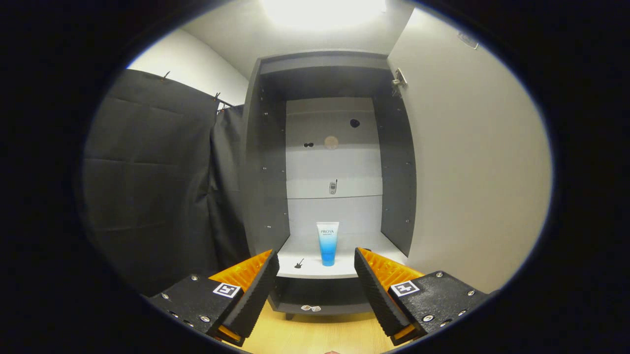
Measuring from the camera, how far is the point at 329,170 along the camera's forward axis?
577 millimetres

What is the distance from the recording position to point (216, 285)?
61 mm

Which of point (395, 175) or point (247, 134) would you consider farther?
point (395, 175)

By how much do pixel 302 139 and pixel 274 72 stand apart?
0.309 meters

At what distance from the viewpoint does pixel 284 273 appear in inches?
12.60

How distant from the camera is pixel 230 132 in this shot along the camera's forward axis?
3.175 feet

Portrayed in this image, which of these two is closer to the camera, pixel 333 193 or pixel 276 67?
pixel 276 67

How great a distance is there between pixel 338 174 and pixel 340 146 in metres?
0.117

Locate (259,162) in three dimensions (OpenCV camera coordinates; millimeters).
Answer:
(-144, -57, 360)

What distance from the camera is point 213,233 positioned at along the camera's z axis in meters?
0.825

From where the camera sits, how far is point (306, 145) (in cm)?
58.0

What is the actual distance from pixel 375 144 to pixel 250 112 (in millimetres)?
449

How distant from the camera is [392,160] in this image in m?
0.450

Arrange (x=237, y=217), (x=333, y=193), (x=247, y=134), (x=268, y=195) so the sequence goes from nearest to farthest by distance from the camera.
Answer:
(x=247, y=134) → (x=268, y=195) → (x=333, y=193) → (x=237, y=217)

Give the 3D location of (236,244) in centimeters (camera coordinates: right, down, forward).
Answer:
(-55.5, 47.0, 90.6)

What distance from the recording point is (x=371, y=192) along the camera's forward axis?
0.570 metres

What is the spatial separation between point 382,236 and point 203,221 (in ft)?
3.125
